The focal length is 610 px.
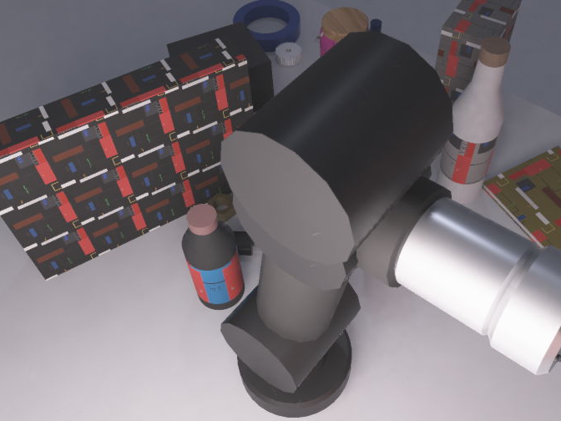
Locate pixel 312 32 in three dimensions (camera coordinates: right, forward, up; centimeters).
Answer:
(5.4, 102.6, 29.6)

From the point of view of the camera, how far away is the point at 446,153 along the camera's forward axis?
748 mm

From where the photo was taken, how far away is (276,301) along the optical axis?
0.48 metres

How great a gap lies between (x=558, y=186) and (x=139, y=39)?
69.6 cm

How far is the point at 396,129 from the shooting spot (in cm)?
31.5

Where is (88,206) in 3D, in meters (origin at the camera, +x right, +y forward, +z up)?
(-0.216, 0.710, 0.004)

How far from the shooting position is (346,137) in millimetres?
301

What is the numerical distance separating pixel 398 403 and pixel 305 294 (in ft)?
0.85

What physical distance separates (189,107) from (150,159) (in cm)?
7.8

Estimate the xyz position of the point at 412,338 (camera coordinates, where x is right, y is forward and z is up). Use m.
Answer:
(0.149, 0.683, -0.144)

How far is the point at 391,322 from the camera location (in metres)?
0.70

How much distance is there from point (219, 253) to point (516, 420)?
1.155 ft

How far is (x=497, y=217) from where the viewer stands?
0.78 meters

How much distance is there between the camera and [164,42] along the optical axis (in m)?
1.03

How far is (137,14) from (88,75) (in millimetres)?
166

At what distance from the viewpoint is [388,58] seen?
32.8 cm

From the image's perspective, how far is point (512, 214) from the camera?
0.77m
